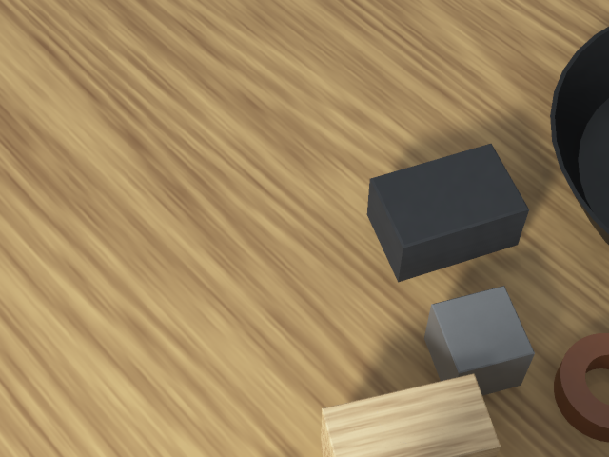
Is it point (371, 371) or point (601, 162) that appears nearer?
point (371, 371)

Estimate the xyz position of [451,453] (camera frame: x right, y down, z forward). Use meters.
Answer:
(0.074, 0.113, 0.488)

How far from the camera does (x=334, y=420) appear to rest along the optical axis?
49.8 centimetres

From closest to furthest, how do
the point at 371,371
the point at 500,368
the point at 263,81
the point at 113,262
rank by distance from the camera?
the point at 500,368
the point at 371,371
the point at 113,262
the point at 263,81

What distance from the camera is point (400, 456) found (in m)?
0.49

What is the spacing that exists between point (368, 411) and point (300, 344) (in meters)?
0.10

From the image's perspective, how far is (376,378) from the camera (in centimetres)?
57.9

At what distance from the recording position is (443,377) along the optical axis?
56.7 cm

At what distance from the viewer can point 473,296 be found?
0.56 meters

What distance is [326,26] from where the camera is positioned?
0.74 m

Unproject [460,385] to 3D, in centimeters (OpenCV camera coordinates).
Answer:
(8.1, 8.2, 50.8)

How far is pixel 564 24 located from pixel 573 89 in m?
0.10

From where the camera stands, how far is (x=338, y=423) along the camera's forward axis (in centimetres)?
49.7

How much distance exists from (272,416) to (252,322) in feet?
0.21

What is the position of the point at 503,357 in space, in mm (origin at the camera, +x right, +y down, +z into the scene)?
(110, 71, 536)

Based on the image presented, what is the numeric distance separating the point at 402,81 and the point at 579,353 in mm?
244

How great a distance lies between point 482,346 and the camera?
0.54m

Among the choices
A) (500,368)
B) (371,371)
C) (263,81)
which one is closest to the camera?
(500,368)

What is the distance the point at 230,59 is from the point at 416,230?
0.22 meters

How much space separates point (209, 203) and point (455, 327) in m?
0.19

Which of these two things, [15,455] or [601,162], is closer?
[15,455]

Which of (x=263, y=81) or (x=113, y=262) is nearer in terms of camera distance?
(x=113, y=262)

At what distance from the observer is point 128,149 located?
2.210ft
